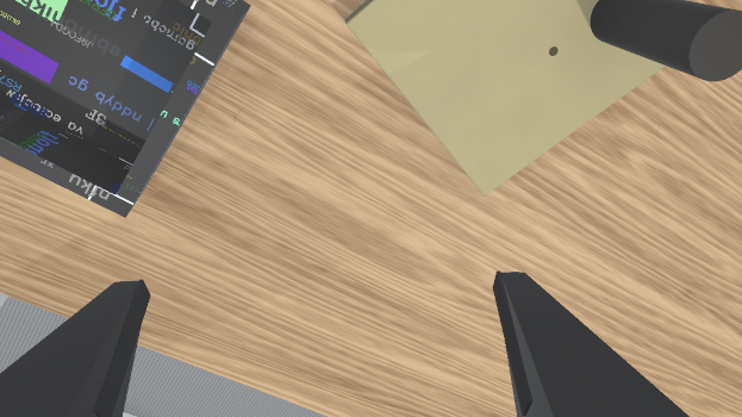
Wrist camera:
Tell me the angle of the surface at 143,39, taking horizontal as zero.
0 degrees
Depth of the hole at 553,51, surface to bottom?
0.7 cm
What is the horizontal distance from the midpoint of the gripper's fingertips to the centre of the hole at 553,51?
10.4 cm
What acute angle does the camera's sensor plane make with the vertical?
62 degrees
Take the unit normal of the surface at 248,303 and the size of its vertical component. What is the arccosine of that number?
0 degrees
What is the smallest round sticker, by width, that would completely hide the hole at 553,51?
0.4 cm
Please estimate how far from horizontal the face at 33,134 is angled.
90 degrees
